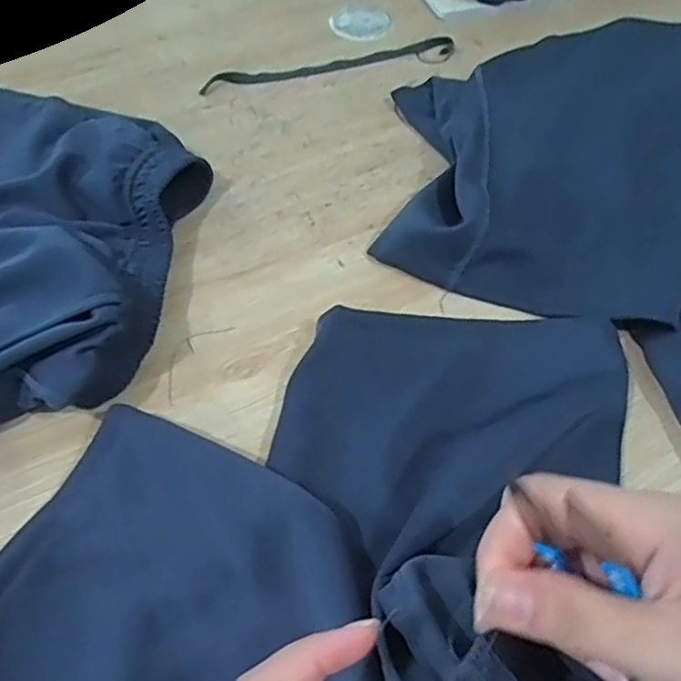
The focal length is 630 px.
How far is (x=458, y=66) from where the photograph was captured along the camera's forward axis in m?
0.614

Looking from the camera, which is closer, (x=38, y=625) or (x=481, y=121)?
(x=38, y=625)

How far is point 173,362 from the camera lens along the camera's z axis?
0.426 metres

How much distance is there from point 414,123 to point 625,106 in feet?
0.576

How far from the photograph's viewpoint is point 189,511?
349mm

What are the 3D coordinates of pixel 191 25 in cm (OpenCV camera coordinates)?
(-15.6, -33.0, 66.0)

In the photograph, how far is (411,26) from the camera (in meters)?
0.656

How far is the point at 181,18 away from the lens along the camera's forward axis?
66.8 centimetres

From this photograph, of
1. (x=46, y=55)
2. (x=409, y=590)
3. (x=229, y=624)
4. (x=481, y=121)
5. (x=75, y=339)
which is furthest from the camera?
(x=46, y=55)

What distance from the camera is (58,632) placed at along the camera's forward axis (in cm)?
32.5

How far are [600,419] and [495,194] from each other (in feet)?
0.575

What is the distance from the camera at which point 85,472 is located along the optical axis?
0.365 metres

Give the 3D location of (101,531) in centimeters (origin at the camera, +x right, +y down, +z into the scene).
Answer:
(-13.3, 10.6, 35.0)

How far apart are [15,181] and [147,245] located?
12.1 centimetres

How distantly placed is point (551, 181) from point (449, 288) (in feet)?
0.338

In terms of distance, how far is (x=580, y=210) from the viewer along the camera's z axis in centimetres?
43.8

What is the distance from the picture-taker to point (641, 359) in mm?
428

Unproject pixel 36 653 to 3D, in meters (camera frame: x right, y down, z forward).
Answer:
(-0.153, 0.158, 0.318)

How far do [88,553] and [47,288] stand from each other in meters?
0.159

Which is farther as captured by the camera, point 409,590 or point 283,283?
point 283,283

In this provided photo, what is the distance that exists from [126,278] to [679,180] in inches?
15.37

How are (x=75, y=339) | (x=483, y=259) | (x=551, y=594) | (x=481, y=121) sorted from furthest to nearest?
(x=481, y=121) > (x=483, y=259) > (x=75, y=339) > (x=551, y=594)

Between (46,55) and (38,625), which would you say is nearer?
(38,625)
